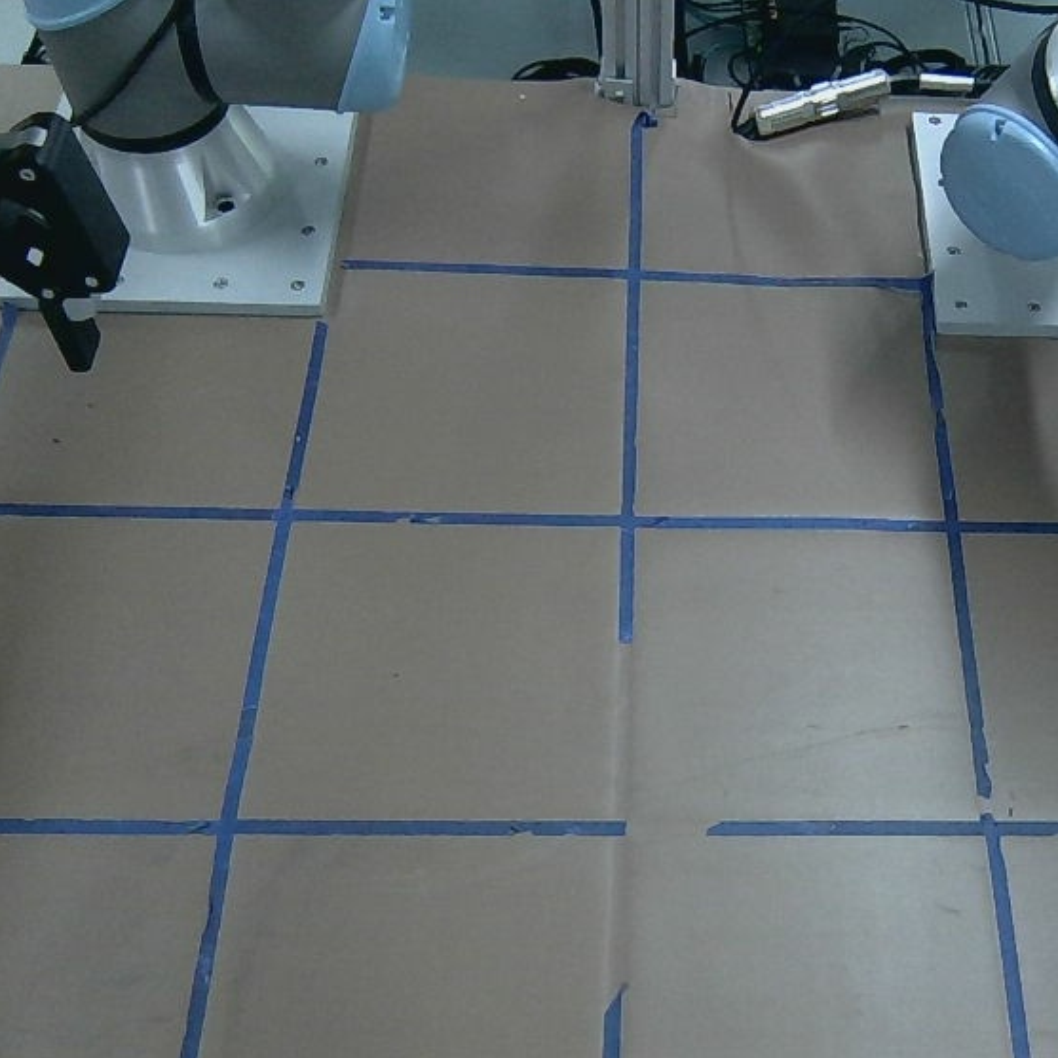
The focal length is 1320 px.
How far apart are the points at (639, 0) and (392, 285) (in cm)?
31.8
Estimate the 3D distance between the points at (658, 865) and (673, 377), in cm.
40.0
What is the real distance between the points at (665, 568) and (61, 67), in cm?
56.3
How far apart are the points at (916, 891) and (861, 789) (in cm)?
7.7
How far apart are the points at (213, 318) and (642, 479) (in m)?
0.37
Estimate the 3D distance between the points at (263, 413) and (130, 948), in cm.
41.1
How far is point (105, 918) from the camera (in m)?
0.80
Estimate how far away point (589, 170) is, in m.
1.15
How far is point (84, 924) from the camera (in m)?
0.80
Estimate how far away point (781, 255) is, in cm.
110.6
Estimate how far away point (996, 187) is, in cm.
90.0
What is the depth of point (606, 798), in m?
0.86
